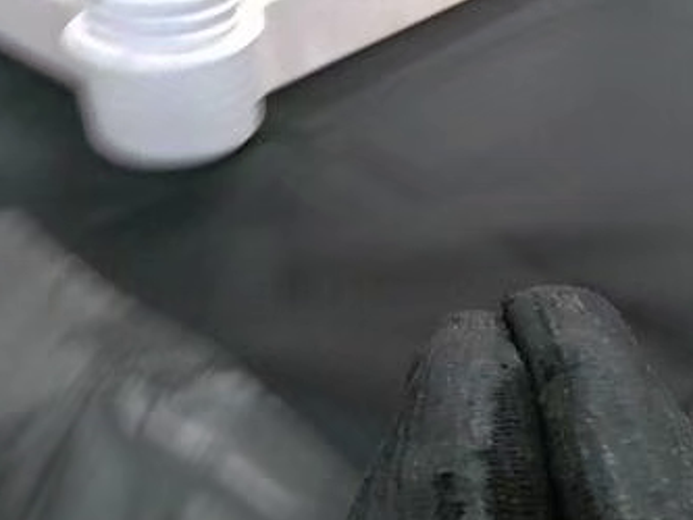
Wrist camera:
Q1. I wonder if point (662,113) is further away from the camera than point (589,32).
A1. no

Q2. Now determine: point (152,265) or point (15,113), which is farther from the camera?
A2. point (15,113)

Q3. how far away is point (15,113) from point (213,11)
A3. roughly 8.7 centimeters

Q4. So which is further, point (111,485) or point (213,11)?
A4. point (213,11)

Q5. Is point (394,148) less than 20 centimeters from the camera?
A5. no

